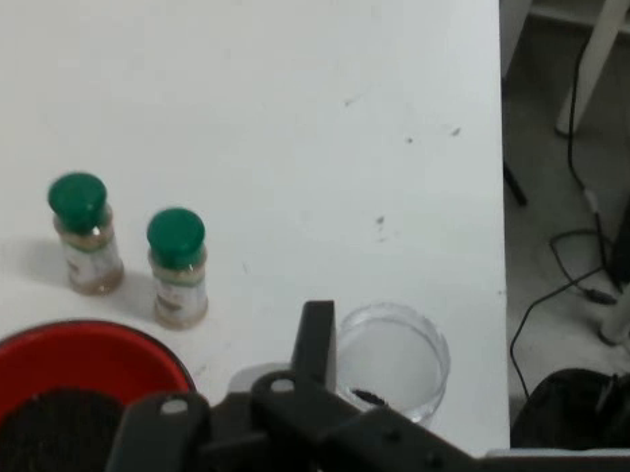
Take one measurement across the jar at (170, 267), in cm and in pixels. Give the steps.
True size ≈ 3.3 cm
Opposite edges: (153, 269), (204, 266)
Size in pixels = √((204 - 153)² + (269 - 266)²) = 51 px
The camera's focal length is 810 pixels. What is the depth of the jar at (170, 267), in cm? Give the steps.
Distance = focal length · true size / size in pixels = 810 · 3.3 / 51 = 52.4 cm
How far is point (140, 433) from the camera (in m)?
0.122
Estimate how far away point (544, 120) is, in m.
1.553
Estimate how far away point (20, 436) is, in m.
0.514
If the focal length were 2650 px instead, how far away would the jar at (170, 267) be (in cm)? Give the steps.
Distance = focal length · true size / size in pixels = 2650 · 3.3 / 51 = 171.5 cm
